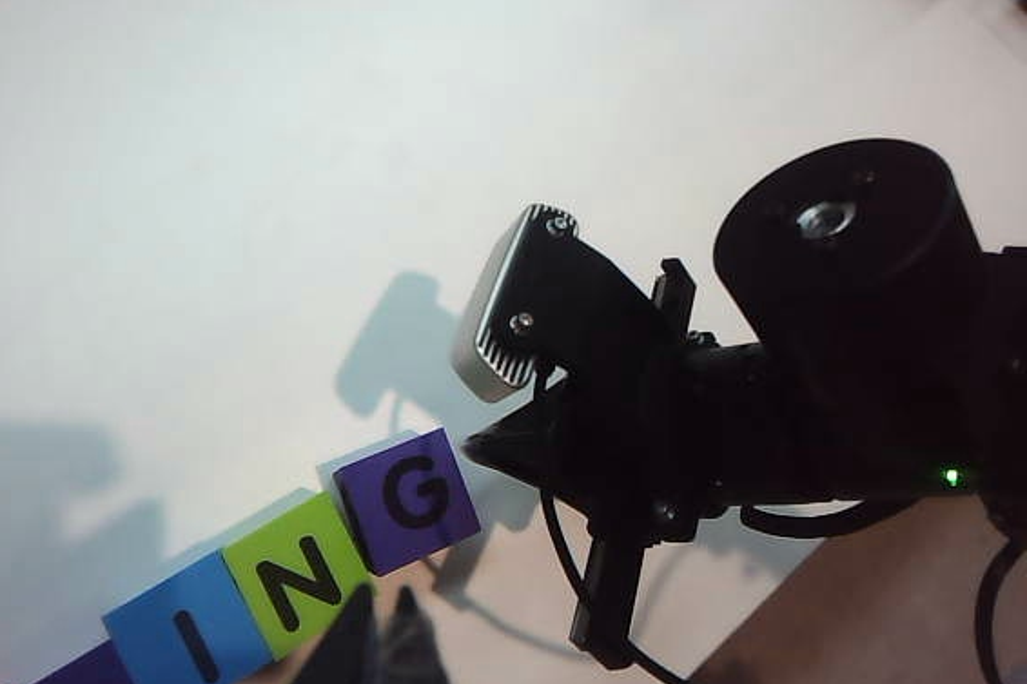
**Question:** Quick check: is the purple block at x=407, y=499 less than 2 cm wide? Return a boolean.
**Answer:** False

**Question:** Relative to the blue block at x=185, y=639, is the purple block at x=407, y=499 up or down in the image?
**Answer:** Up.

**Question:** To bring the blue block at x=185, y=639 to the purple block at x=407, y=499, should the robot move it toward the left or the right side of the image?
**Answer:** Right.

